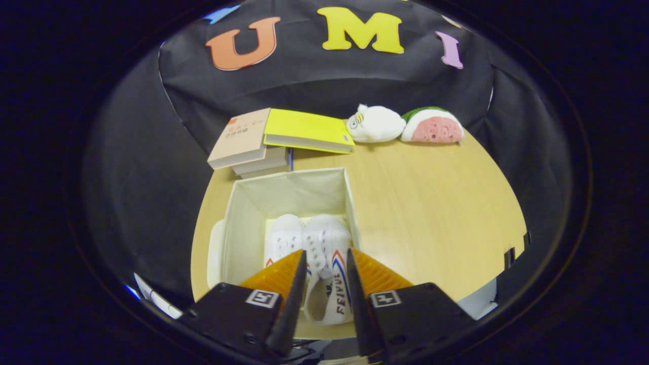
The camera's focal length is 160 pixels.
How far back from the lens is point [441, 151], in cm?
50.4 centimeters.
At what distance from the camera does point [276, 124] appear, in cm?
41.1 centimeters.
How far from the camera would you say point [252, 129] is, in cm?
40.3 centimeters.
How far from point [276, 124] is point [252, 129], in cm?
7.4 centimeters.
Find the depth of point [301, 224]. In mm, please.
335 millimeters.
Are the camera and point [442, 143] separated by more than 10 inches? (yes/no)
Yes.
